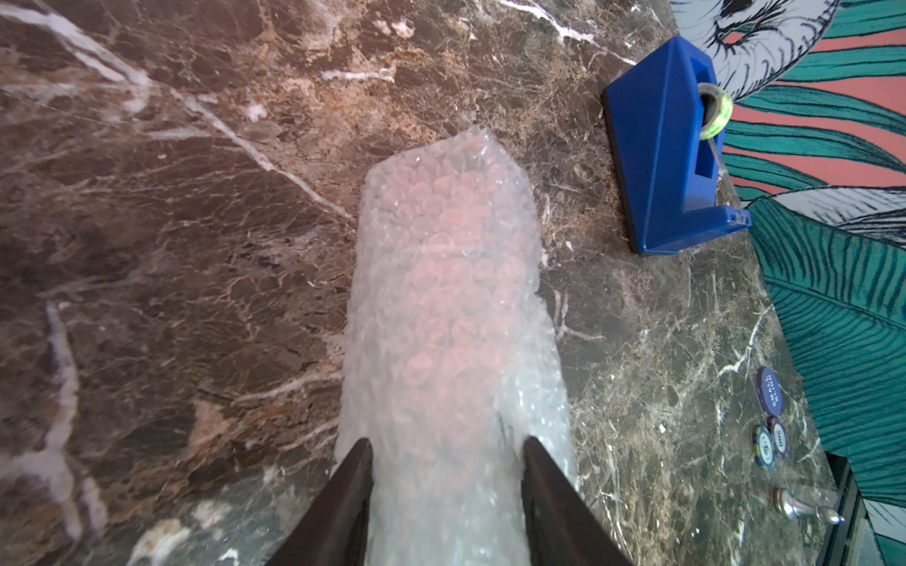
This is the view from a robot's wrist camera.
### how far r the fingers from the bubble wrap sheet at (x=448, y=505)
16mm

